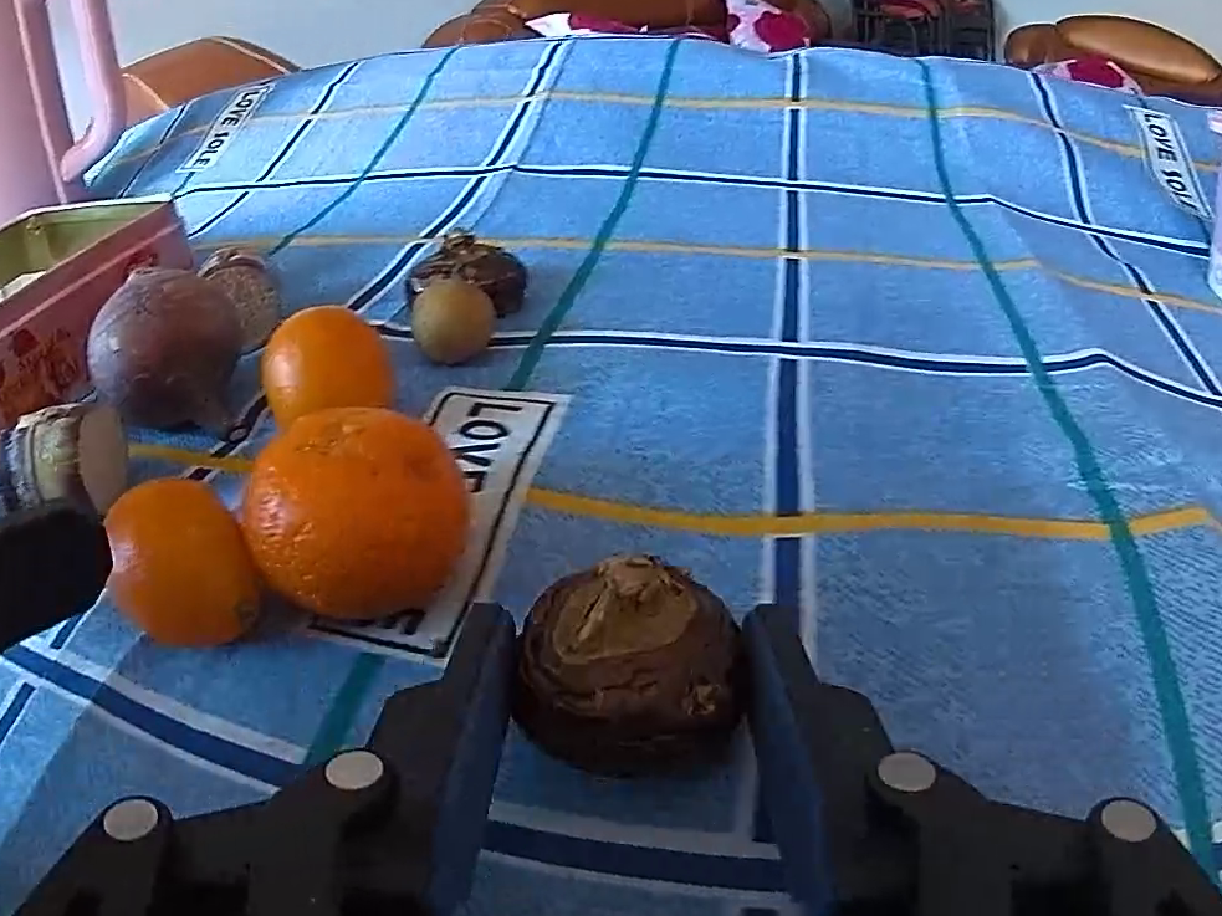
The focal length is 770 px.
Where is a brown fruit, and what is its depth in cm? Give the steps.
Location: (633, 666)
Opposite edges: (519, 664), (741, 664)
Apparent size = 741 − 519 = 222 px
True size ≈ 3.2 cm
Depth = focal length × true size / apparent size = 770 × 3.2 / 222 = 11.1 cm
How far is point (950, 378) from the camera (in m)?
0.206
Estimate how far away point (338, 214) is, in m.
0.355
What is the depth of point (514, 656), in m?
0.111
